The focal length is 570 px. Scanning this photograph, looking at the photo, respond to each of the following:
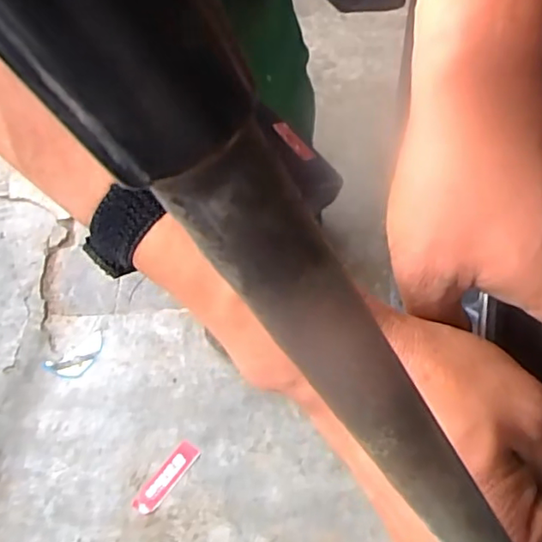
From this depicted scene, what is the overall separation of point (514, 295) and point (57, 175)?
0.18 metres

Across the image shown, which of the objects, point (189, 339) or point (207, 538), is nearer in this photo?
point (207, 538)

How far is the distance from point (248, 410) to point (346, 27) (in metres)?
0.77

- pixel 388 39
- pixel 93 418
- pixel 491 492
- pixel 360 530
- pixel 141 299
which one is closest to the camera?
pixel 491 492

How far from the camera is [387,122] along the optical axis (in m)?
1.02

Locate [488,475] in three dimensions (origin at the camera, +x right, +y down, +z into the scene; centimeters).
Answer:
(7.0, 6.6, 18.5)

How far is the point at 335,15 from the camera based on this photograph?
1.12 m

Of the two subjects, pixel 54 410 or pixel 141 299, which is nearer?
pixel 54 410

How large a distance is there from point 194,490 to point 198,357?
6.88 inches

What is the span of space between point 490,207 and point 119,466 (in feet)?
2.08

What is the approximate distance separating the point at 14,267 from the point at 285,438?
0.50 meters

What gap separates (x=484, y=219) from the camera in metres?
0.21

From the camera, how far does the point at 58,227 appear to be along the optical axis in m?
0.92

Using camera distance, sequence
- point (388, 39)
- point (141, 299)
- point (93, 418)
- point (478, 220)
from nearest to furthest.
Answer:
point (478, 220)
point (93, 418)
point (141, 299)
point (388, 39)

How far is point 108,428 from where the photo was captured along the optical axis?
744 millimetres

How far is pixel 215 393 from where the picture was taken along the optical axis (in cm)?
75.0

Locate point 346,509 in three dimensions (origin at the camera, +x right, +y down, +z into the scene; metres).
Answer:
(0.086, 0.272, 0.653)

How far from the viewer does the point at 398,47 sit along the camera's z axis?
109.0 cm

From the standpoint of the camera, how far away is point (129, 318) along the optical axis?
831mm

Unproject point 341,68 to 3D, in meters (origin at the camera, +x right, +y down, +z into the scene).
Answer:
(0.132, -0.377, 1.068)

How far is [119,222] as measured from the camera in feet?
0.69

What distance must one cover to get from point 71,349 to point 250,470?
12.37 inches

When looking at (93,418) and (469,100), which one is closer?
(469,100)
